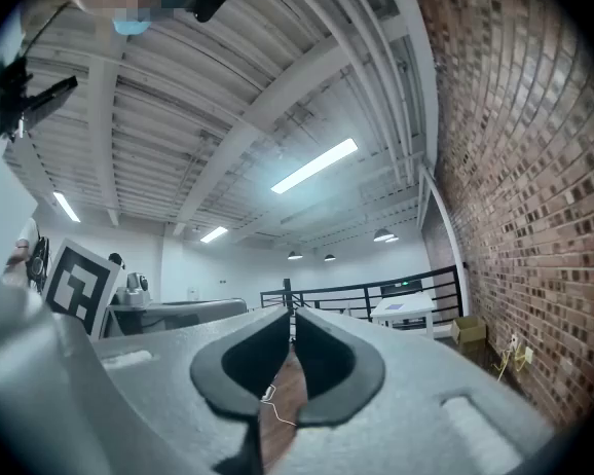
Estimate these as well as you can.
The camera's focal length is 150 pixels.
Depth check: which is nearer the camera, the table near 399,317 or the surface at 162,146? Return JSON. -> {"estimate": "table near 399,317"}
Camera-to-surface at 400,232 range in feet? Return JSON. -> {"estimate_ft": 20.5}
What's the z-distance of the surface at 419,211 from the camera in feet? Return JSON. -> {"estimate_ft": 12.8}
What's the z-distance of the surface at 288,159 from the camera in feet? Return JSON. -> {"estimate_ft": 7.4}
How far is the table near 399,317 located from the surface at 382,163 in feet? Return JSON. -> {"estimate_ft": 7.3}
Please tell me whether the surface at 382,163 or the surface at 173,245 is farther from the camera. Return JSON. -> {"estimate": "surface at 173,245"}
Estimate how far from the lens the surface at 433,241 is. I need it in feet. Return JSON. -> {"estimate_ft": 12.4}
Please estimate how far the surface at 288,159 lies from the surface at 400,232. I need it in feet. Return JSON. -> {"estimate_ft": 20.7}
